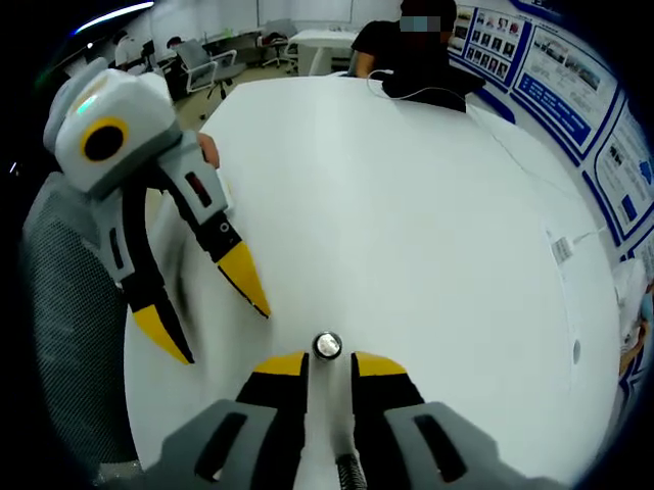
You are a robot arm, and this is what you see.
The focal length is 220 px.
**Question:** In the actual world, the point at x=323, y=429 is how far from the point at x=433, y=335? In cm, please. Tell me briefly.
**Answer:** Somewhere around 11.6 cm.

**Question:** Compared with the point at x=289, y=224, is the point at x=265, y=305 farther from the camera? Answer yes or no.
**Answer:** no

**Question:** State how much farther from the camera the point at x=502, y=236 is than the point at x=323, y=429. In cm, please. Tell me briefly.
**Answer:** Around 8.9 cm deeper.

